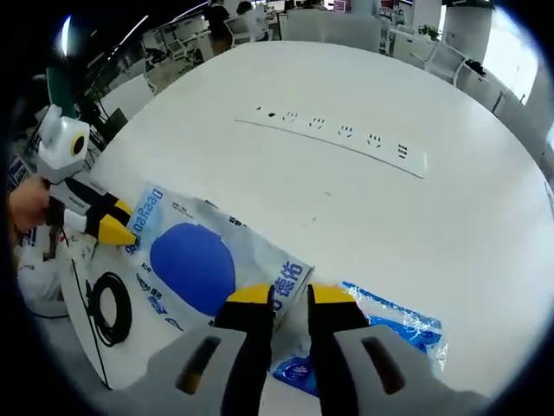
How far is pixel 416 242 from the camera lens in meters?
0.15

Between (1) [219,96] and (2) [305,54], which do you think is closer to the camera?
(1) [219,96]

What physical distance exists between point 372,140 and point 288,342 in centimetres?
25.0

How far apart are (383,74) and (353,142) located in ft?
1.06

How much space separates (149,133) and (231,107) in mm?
208

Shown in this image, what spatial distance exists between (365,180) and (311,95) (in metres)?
0.19

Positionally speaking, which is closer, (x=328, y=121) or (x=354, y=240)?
(x=354, y=240)

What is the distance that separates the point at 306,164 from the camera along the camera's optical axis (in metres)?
0.21

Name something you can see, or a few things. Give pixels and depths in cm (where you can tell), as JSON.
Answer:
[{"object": "socket strip", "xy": [333, 132], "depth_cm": 23.0}, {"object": "black cable", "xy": [111, 305]}]

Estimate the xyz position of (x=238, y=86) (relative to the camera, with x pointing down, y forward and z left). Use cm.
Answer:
(-25.5, 33.5, 10.7)

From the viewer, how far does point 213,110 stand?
0.959ft

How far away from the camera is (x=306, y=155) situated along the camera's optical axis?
21.3 cm

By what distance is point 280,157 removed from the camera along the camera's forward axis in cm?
21.5

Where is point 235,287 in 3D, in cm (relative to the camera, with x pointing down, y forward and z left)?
(7.2, 13.8, 4.4)

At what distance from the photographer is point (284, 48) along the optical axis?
494mm

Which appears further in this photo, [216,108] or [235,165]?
[216,108]

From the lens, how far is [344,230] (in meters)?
0.17

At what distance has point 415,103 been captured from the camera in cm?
27.0
